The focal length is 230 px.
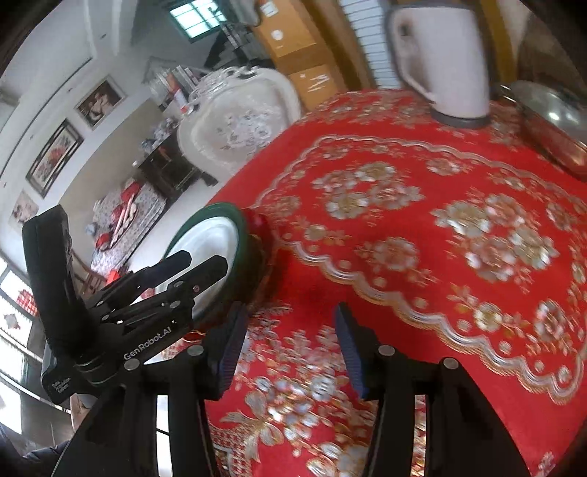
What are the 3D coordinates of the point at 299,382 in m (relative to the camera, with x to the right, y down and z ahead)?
(0.008, 0.132, 0.197)

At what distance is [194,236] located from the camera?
30.7 centimetres

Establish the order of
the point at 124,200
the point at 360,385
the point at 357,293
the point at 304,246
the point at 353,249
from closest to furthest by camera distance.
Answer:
the point at 360,385
the point at 357,293
the point at 353,249
the point at 304,246
the point at 124,200

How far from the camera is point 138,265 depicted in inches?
97.26

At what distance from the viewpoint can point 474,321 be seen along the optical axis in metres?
0.148

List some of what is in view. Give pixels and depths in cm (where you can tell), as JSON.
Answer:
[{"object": "chair", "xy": [239, 121], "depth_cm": 75.2}, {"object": "metal pan", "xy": [550, 117]}, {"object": "electric kettle", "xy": [448, 62]}, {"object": "dark green plate", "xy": [240, 235], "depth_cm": 24.0}, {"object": "white plate", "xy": [209, 239], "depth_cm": 28.9}]

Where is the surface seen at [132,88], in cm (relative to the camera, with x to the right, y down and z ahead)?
(-275.5, -278.2, 242.1)

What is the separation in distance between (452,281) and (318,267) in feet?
0.502

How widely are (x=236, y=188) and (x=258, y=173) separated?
2.42 inches

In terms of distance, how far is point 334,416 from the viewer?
0.162 metres

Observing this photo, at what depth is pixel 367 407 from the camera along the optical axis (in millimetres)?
155

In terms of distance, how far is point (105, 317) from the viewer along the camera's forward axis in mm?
109

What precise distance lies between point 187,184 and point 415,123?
3355 mm

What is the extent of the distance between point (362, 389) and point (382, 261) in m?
0.185

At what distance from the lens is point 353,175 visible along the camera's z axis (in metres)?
0.332

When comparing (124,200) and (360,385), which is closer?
(360,385)

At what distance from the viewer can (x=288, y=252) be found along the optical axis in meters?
0.304

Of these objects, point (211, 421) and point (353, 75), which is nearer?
point (211, 421)
